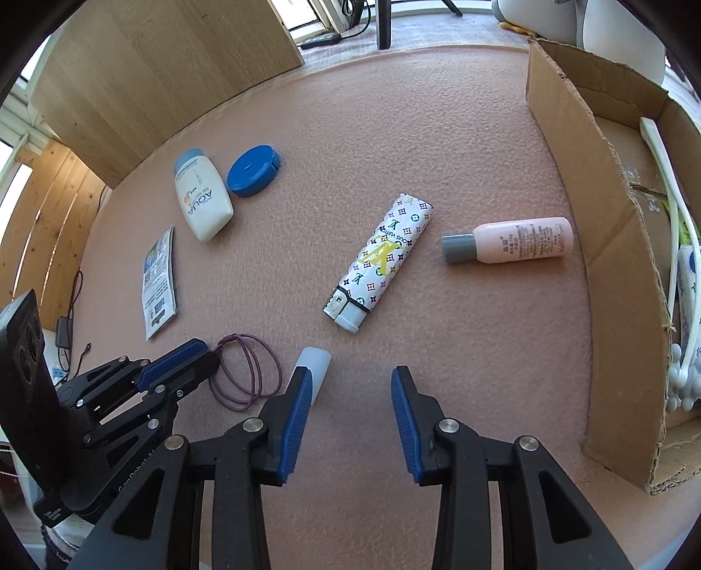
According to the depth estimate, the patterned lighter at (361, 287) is 14 cm from the camera.
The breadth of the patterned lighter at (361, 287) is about 2 cm.
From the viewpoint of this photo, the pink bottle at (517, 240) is 11 cm away.
